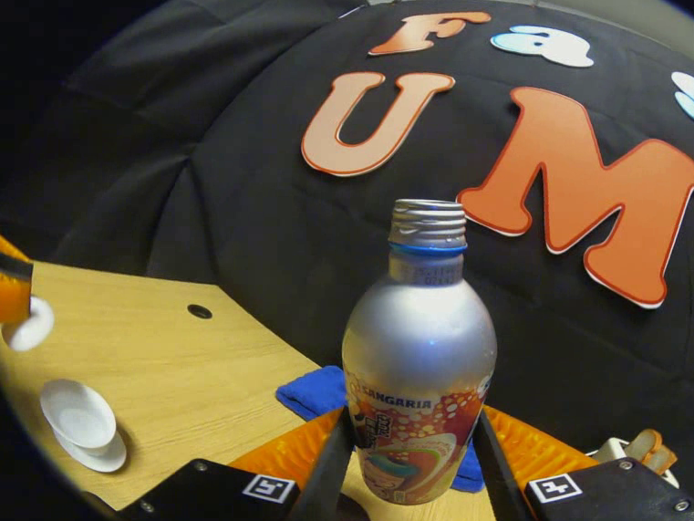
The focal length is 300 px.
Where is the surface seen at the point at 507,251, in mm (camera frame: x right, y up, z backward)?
(218, 18, -359)

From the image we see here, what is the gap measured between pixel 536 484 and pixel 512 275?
355mm

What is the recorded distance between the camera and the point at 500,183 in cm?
37.0

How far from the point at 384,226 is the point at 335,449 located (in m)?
0.41

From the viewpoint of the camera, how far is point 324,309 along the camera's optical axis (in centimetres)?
53.2

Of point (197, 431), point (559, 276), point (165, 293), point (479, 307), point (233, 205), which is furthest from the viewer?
point (233, 205)

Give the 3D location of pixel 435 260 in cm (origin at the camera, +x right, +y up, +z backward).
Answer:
(2.8, 0.0, -8.9)

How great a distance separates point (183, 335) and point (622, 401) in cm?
71.7

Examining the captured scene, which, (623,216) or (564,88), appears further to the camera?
(564,88)

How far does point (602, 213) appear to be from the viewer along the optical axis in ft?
0.91

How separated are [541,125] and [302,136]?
1.588ft

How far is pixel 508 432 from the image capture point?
91 mm

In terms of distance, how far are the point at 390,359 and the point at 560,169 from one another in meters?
0.41

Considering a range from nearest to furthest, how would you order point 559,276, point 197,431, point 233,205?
point 197,431
point 559,276
point 233,205

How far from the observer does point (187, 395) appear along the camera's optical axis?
0.29 metres

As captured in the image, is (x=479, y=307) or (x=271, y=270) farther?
(x=271, y=270)

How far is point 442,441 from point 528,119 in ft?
1.62

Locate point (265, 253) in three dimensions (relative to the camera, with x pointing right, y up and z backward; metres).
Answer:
(-0.172, 0.019, -0.603)

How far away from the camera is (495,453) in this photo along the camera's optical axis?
7.8 centimetres

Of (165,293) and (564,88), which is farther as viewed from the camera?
(165,293)

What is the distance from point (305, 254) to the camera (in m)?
0.56

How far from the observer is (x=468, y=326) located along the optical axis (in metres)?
0.09

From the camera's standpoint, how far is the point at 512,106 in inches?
14.60
